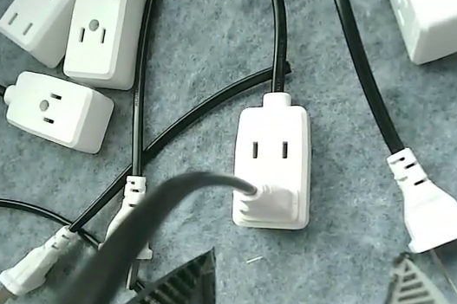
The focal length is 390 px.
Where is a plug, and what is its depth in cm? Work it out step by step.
Pixel: (101, 57)
Endpoints: (69, 33), (137, 41)
Apparent span = √((137 - 69)² + (41 - 33)²) = 68 px
Actual span ≈ 3.2 cm
Depth = focal length × actual span / apparent span = 390 × 3.2 / 68 = 18.4 cm
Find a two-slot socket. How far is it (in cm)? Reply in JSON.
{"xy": [255, 144], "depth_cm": 15.8}
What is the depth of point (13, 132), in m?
0.219
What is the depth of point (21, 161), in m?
0.216
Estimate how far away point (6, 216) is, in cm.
21.7
